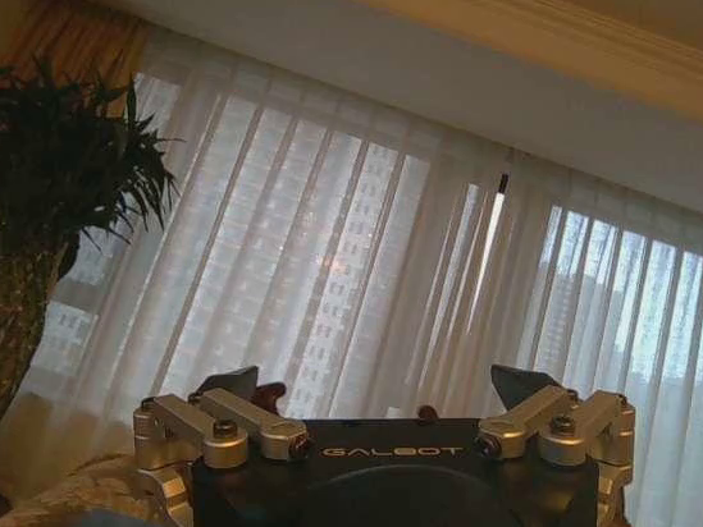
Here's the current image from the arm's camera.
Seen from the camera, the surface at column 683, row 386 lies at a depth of 2.6 m.
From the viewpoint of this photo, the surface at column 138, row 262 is 2.4 m away.
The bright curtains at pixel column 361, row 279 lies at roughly 2.5 m from the camera.
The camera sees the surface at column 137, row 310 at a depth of 2.4 m.
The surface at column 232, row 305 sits 2.4 m from the camera.
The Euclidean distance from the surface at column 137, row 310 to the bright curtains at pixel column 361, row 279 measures 1.1 m.
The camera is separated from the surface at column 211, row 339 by 2.4 m.
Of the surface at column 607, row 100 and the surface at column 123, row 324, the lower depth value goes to the surface at column 607, row 100.
